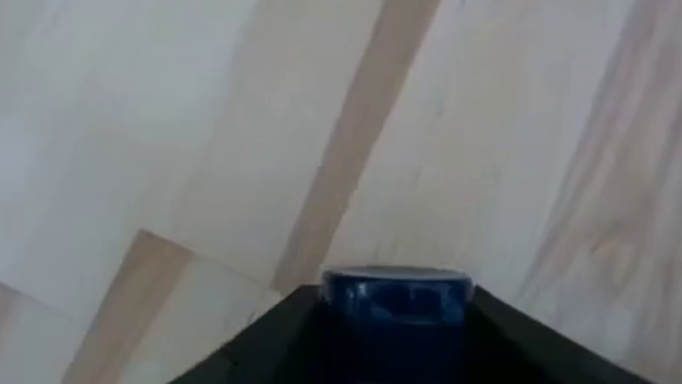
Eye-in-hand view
**Question:** From the camera, how far is the surface at (299, 233)? Answer in mm.
**Answer:** 112

**Question:** Is the camera more than 280 mm away from the surface at (655, 78)?
**Answer:** No

**Question:** I'd like the distance from the camera to the surface at (96, 339). Answer in mm.
**Answer:** 111

**Question:** From where this photo was taken, how far away is the surface at (264, 84)? Answer in mm.
**Answer:** 121

**Question:** Distance of the surface at (421, 108) from the lens? Answer in mm.
**Answer:** 116

**Question:** Report the depth value at the surface at (283, 133). Answer in mm.
**Answer:** 118

**Question:** Check: the surface at (84, 17) nearer than 300 mm to camera?
**Answer:** Yes

